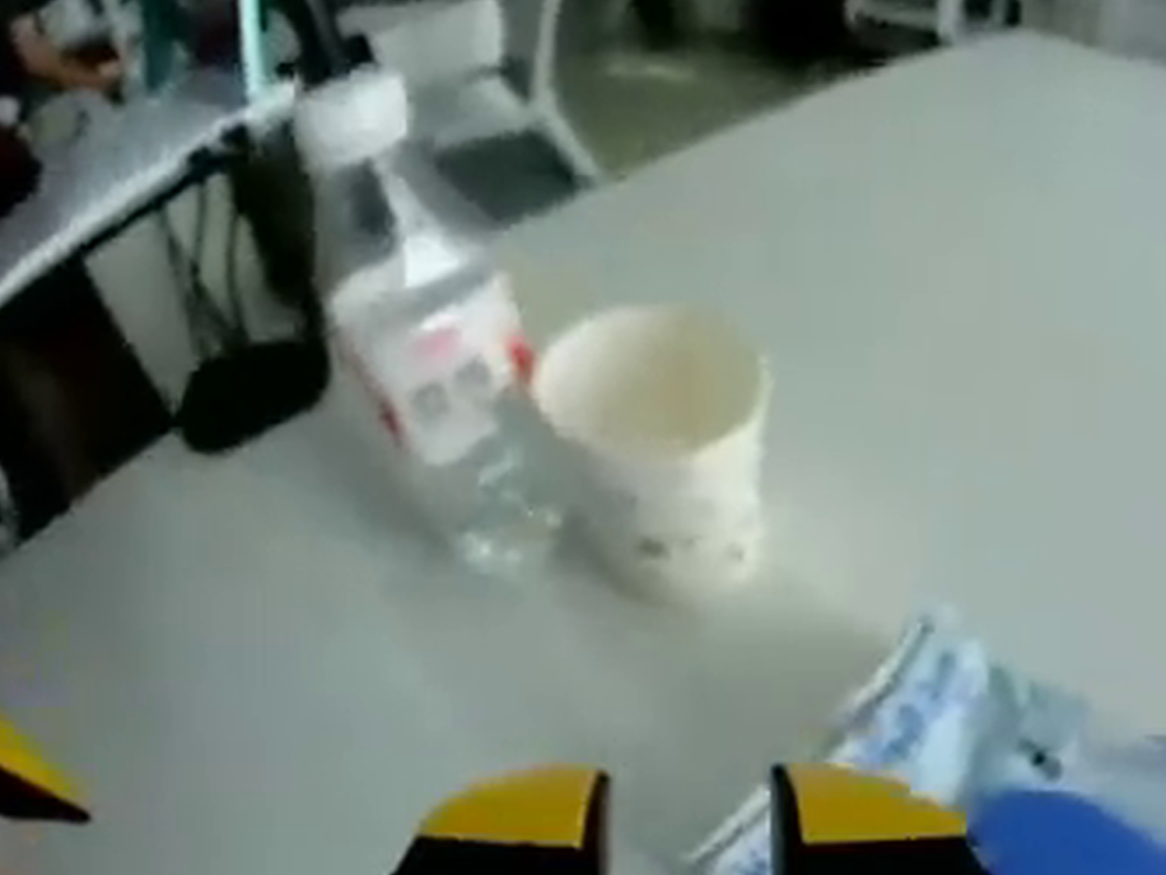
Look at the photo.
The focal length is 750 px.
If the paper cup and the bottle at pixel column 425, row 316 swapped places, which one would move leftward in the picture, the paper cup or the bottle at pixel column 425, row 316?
the paper cup
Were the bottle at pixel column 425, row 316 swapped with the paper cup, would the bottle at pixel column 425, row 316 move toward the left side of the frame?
no
